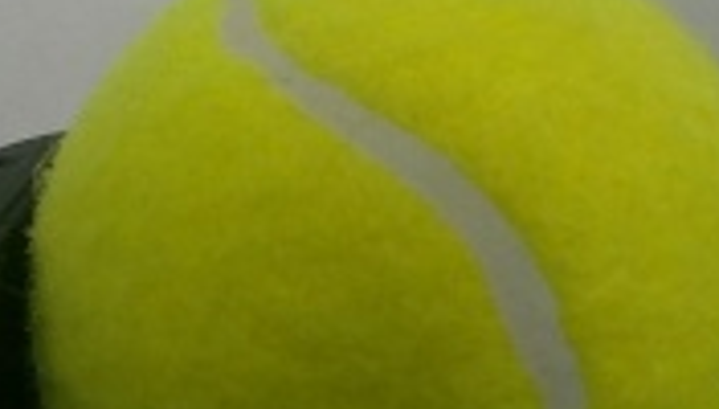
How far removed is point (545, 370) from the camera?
0.059 metres

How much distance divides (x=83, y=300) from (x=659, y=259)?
0.135 feet

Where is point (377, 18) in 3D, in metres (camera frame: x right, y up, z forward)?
(0.001, 0.013, 0.063)

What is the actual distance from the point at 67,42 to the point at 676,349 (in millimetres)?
98

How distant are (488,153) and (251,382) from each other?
0.022 meters

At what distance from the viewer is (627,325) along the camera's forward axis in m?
0.060

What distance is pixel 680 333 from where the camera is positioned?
62 millimetres

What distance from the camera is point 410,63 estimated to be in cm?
6.1

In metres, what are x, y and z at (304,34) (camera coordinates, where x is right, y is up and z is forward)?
(-0.004, 0.012, 0.063)

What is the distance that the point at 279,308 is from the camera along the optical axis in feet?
0.197

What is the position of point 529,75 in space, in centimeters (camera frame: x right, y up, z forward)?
(1.2, 0.9, 6.2)

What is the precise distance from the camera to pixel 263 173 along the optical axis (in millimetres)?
61

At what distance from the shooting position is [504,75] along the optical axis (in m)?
0.061

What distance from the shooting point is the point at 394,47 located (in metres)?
0.062

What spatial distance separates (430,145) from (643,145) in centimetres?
1.5

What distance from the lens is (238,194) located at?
6.1 centimetres
